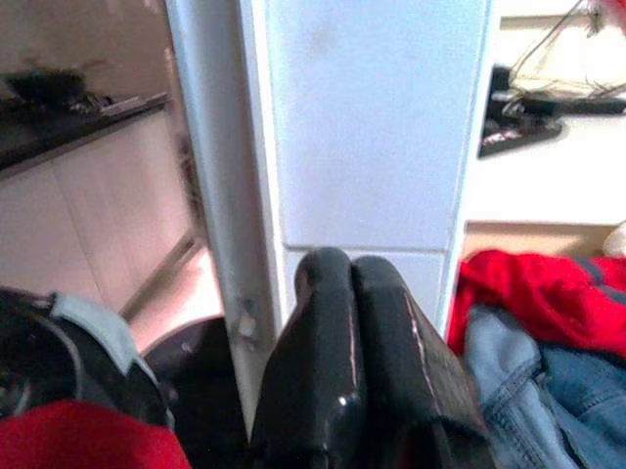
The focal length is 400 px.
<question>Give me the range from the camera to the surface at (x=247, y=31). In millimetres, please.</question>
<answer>214 millimetres</answer>
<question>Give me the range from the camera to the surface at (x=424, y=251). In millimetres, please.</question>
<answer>284 millimetres</answer>
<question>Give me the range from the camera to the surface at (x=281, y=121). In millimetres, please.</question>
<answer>246 millimetres</answer>
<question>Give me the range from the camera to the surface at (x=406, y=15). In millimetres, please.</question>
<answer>216 millimetres</answer>
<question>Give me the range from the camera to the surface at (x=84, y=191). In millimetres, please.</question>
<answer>936 millimetres</answer>
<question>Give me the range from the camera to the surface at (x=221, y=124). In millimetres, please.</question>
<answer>265 millimetres</answer>
